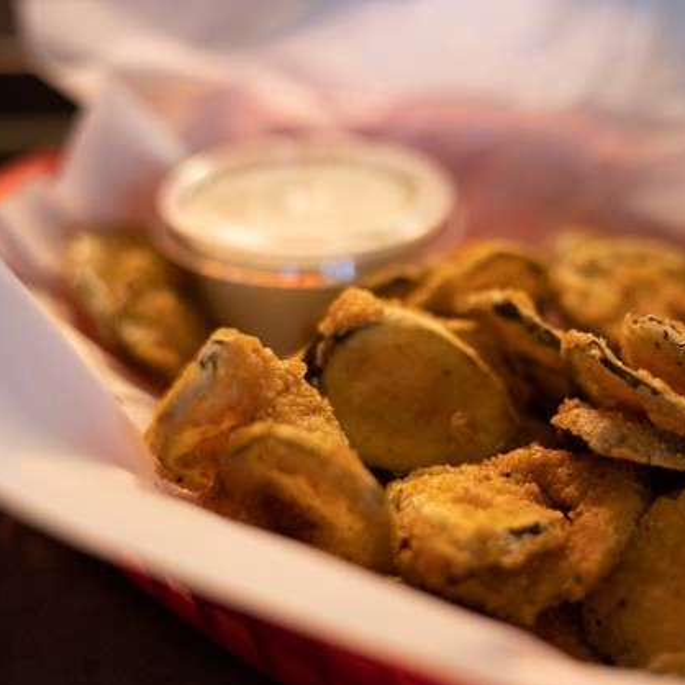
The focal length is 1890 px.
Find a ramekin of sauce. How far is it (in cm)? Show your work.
Location: (297, 223)
Edges: (166, 253), (454, 190)
Apparent span = √((454 − 166)² + (253 − 190)²) = 295 px
Physical span ≈ 6.7 cm
Distance = focal length × physical span / apparent span = 1890 × 6.7 / 295 = 42.9 cm
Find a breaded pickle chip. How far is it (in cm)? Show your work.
Location: (515, 528)
Edges: (400, 544), (643, 508)
Apparent span = √((643 − 400)² + (544 − 508)²) = 246 px
Physical span ≈ 4.0 cm
Distance = focal length × physical span / apparent span = 1890 × 4.0 / 246 = 30.7 cm
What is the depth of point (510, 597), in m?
0.300
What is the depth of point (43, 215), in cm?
44.6
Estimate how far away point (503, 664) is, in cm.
26.0
